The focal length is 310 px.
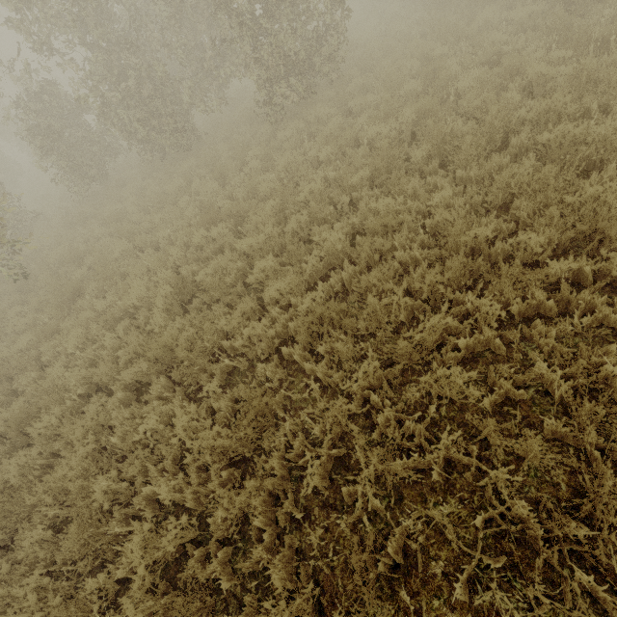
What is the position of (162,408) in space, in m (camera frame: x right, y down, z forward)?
(-2.25, 1.54, 4.75)

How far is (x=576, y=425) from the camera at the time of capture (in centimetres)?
271

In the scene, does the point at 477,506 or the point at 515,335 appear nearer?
the point at 477,506

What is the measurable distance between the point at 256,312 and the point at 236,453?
86.4 inches

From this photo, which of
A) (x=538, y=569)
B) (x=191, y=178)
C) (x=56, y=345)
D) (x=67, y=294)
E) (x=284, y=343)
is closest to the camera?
(x=538, y=569)

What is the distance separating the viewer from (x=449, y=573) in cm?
274

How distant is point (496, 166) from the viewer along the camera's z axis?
5109 mm

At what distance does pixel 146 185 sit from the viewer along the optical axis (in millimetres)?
11477

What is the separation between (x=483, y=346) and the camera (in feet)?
12.2

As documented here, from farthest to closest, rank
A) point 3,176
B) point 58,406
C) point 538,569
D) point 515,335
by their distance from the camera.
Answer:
point 3,176
point 58,406
point 515,335
point 538,569

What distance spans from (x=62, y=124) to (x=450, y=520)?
664 inches

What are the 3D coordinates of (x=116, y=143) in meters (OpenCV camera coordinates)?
(-9.15, -7.87, 14.68)

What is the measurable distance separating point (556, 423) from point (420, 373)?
138cm

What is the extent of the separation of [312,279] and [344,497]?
3444 mm

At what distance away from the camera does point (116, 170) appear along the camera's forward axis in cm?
1554

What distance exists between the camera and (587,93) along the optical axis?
17.3 ft

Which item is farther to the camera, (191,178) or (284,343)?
(191,178)

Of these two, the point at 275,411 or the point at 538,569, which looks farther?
the point at 275,411

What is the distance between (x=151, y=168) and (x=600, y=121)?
566 inches

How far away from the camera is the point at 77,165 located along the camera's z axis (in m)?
12.2

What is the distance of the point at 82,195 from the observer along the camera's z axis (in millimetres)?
13367

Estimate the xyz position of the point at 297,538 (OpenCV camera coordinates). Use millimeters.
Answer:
(-120, 2495, 3348)

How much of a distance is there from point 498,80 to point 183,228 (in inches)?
314
